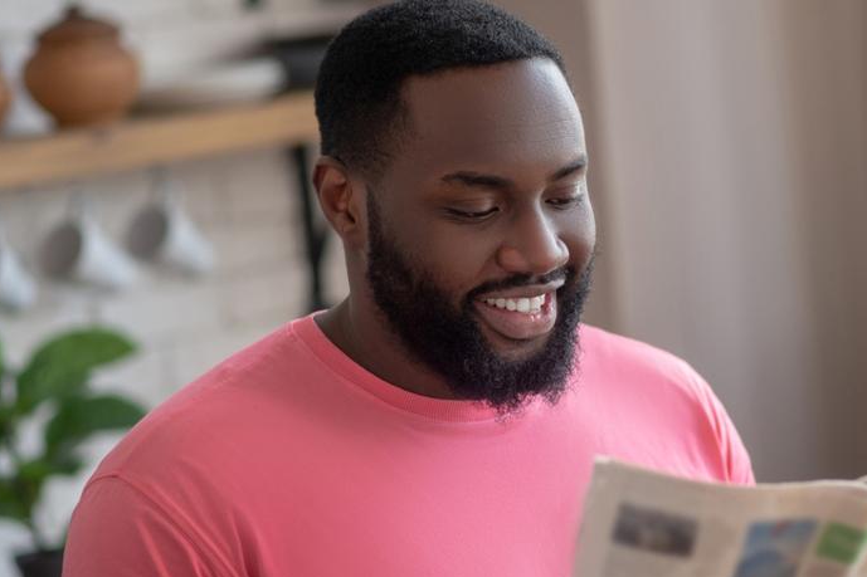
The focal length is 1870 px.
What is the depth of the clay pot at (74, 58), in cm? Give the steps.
Opposite edges: (75, 3), (75, 129)
True size ≈ 16.7 cm
Size in pixels = 129 - 3 = 126 px
Distance = focal length · true size / size in pixels = 1870 · 16.7 / 126 = 247.8 cm
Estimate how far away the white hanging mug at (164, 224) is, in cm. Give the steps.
Opposite edges: (151, 181), (209, 273)
True size ≈ 16.2 cm
Size in pixels = √((209 - 151)² + (273 - 181)²) = 109 px
Distance = focal length · true size / size in pixels = 1870 · 16.2 / 109 = 277.9 cm
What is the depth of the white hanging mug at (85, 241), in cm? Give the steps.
Opposite edges: (69, 196), (135, 285)
True size ≈ 15.7 cm
Size in pixels = √((135 - 69)² + (285 - 196)²) = 111 px
Distance = focal length · true size / size in pixels = 1870 · 15.7 / 111 = 264.5 cm
